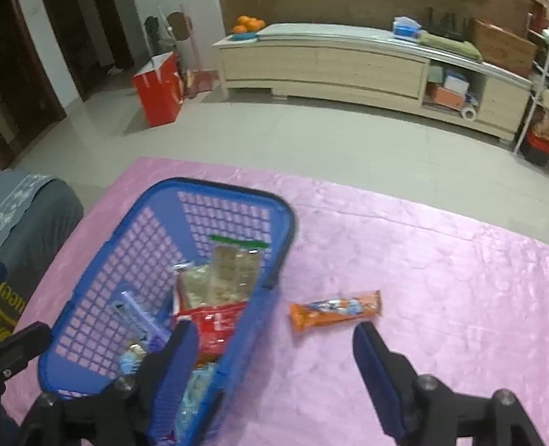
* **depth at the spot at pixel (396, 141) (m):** 1.2
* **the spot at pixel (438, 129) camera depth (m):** 1.3
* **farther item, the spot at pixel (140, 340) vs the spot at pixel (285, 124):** spot at pixel (285, 124)
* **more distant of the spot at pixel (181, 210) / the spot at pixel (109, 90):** spot at pixel (109, 90)
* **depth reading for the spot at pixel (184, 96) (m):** 1.7
